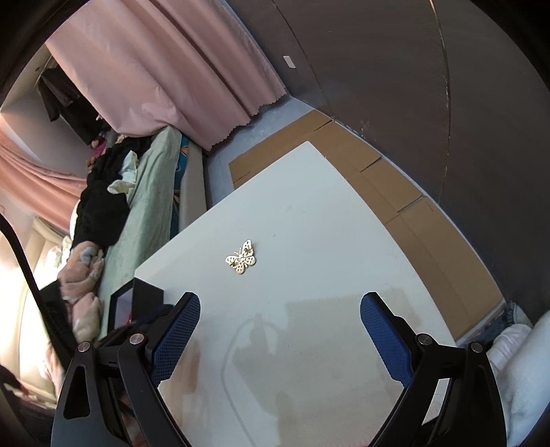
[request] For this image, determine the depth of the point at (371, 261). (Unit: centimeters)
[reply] Looks like 17.0 cm.
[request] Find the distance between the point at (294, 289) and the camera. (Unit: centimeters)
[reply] Roughly 19.7 cm.
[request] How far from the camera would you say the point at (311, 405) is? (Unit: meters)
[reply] Its depth is about 0.133 m.
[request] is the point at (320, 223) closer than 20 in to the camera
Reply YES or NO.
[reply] YES.
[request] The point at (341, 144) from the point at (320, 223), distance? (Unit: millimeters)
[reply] Looks like 817 mm.
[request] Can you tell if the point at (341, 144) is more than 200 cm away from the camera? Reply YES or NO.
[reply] NO.
